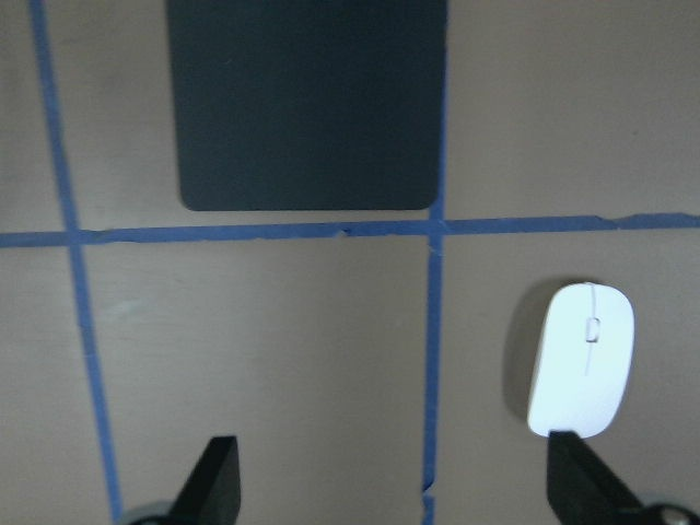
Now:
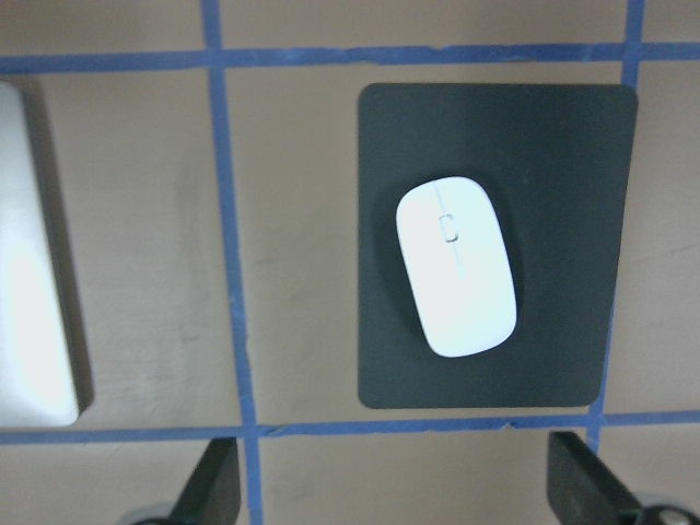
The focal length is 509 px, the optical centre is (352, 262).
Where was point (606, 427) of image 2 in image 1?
[449, 235]
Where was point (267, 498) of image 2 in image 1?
[98, 313]
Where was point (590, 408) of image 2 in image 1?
[429, 214]
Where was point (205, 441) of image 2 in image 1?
[30, 246]
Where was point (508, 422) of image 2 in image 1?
[341, 229]
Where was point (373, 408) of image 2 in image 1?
[197, 210]
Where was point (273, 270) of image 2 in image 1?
[80, 51]
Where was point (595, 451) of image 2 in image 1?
[440, 265]
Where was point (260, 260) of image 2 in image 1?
[66, 40]
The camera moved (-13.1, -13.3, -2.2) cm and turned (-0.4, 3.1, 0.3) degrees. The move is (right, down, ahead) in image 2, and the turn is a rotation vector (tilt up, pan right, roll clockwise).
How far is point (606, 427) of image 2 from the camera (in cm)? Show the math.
Match in image 1: (449, 235)
Lens distortion: small
Without the rotation = (449, 235) rotated by (0.4, -3.1, -0.3) degrees = (421, 231)
Shift in y = 231 - 427 = -196 px
Pixels from centre = 231 - 262 = -31 px
Depth = (focal length · move down - pixels from centre · move ahead) / shift = (509 · (-13.3) - (-31) · (-2.2)) / (-196) = (-6769.7 - 68.2) / (-196) = -6837.9 / (-196) = 34.9 cm
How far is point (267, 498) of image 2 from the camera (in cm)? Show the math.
Match in image 1: (98, 313)
Lens distortion: small
Without the rotation = (98, 313) rotated by (0.4, -3.1, -0.3) degrees = (63, 312)
Shift in x = 63 - 267 = -204 px
Pixels from centre = 63 - 352 = -289 px
Depth = (focal length · move right - pixels from centre · move ahead) / shift = (509 · (-13.1) - (-289) · (-2.2)) / (-204) = (-6667.9 - 635.8) / (-204) = -7303.7 / (-204) = 35.8 cm
